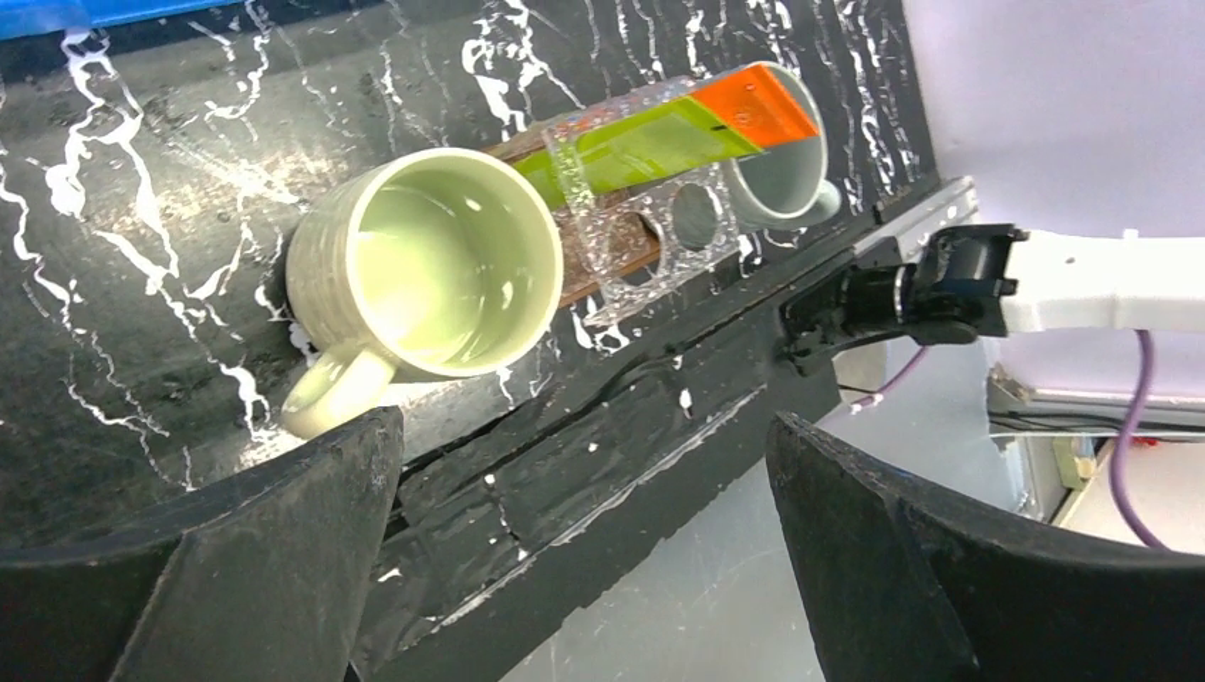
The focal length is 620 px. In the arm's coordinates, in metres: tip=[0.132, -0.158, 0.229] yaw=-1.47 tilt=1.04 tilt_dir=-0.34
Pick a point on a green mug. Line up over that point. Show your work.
Green mug: pixel (424, 269)
Where the gripper would land: (341, 383)
Gap right in the picture ~ 0.030 m
Gap up in the picture ~ 0.058 m
Picture right, in the arm's axes = (cos(yaw), sin(yaw)) = (cos(-1.47), sin(-1.47)) = (0.101, -0.995)
Picture up, in the arm's axes = (-sin(yaw), cos(yaw)) = (0.995, 0.101)
Move = gap right * picture right + gap up * picture up = 0.030 * (0.101, -0.995) + 0.058 * (0.995, 0.101) = (0.061, -0.024) m
New position = tip + move = (0.132, -0.158) + (0.061, -0.024) = (0.193, -0.182) m
Distance to move = sqrt(0.061**2 + (-0.024)**2) = 0.066 m
Already lined up (within 0.02 m)? 0.066 >= 0.02, so no
